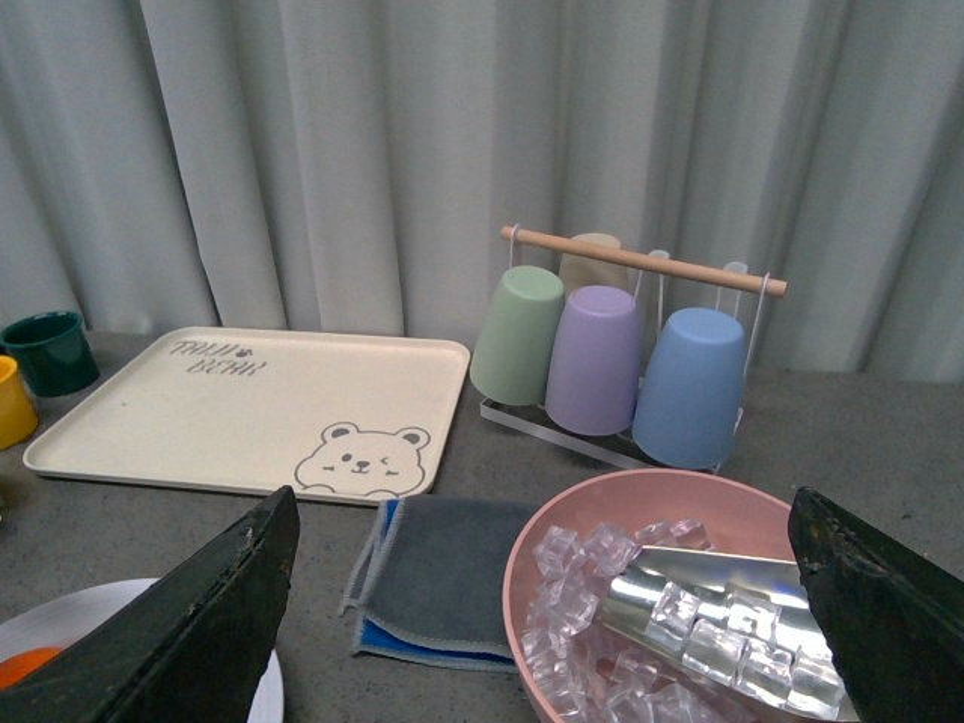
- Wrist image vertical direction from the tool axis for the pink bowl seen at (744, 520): down
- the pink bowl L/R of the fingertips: right
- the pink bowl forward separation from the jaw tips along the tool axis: 7.8 inches
